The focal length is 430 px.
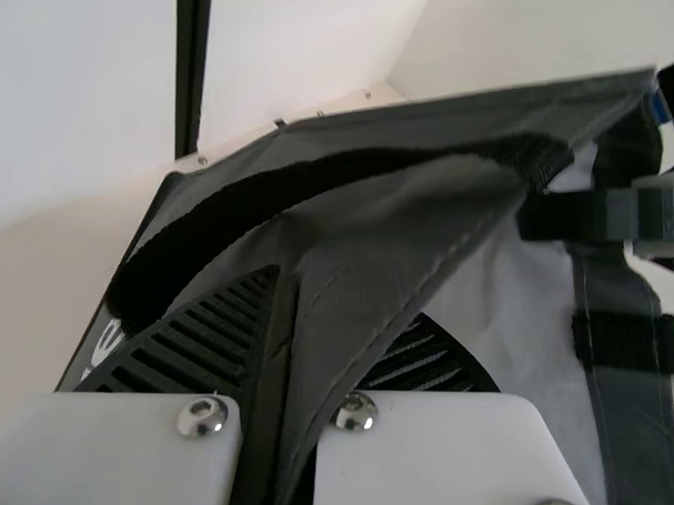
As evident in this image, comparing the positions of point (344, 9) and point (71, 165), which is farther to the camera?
point (344, 9)

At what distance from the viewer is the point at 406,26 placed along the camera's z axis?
0.82 metres

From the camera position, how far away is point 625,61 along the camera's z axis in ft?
2.05

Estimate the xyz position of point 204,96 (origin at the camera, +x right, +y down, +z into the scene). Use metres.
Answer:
(-0.182, -0.215, 0.586)

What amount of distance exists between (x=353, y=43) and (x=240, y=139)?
0.852 ft

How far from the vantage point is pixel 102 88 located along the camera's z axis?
465mm

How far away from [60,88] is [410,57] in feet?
2.15

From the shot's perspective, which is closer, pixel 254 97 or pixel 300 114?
pixel 254 97

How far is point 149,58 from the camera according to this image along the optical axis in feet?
1.57

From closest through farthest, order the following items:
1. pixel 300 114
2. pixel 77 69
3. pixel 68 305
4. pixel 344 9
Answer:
pixel 77 69, pixel 68 305, pixel 344 9, pixel 300 114

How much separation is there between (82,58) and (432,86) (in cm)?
64.1

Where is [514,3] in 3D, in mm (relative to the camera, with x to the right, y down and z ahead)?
(291, -408, 695)

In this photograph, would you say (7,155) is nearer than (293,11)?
Yes

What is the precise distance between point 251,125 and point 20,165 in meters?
0.34

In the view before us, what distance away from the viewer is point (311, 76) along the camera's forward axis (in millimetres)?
731

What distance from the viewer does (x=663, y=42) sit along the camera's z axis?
59.0 cm

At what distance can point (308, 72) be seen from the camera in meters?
0.71

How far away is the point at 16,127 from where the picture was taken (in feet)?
1.41

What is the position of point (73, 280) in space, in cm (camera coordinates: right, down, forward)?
(-31.8, 3.3, 51.7)

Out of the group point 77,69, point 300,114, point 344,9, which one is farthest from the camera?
point 300,114

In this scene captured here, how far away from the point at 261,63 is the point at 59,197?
32.5 centimetres

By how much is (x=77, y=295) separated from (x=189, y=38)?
33.1cm

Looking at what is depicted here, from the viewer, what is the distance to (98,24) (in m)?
0.41
